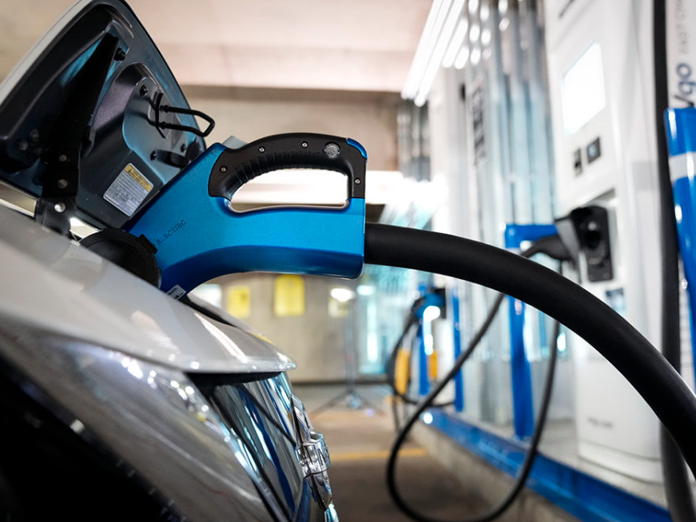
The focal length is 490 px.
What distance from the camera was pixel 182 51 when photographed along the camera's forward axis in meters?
4.51

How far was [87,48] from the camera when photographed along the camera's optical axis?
1.48 ft

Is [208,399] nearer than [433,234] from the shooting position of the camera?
Yes

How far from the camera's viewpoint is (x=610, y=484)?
3.76ft

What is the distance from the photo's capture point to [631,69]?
1304mm

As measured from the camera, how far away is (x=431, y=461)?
2.66 m

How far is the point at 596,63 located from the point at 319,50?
3.54 m

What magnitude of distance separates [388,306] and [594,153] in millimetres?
8387

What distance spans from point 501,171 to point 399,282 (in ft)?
21.0

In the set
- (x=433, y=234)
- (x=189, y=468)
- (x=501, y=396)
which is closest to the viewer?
(x=189, y=468)

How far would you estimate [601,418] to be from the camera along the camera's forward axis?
1354mm

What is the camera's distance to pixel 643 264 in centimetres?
124

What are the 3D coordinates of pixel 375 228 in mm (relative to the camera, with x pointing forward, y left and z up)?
(437, -25, 30)

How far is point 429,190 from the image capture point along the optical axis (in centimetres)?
491

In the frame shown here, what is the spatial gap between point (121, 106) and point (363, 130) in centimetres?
519

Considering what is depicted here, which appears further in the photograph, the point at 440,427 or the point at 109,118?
the point at 440,427

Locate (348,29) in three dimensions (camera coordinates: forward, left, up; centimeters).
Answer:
(424, 0, 202)

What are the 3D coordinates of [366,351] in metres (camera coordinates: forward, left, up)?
(10.65, -0.41, -1.97)

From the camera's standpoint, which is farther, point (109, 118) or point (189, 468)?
point (109, 118)

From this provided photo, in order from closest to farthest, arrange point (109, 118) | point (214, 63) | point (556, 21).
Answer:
point (109, 118)
point (556, 21)
point (214, 63)

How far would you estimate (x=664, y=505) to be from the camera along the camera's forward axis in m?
0.97

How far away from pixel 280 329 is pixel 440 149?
25.6 ft

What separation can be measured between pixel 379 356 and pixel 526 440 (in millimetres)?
8573
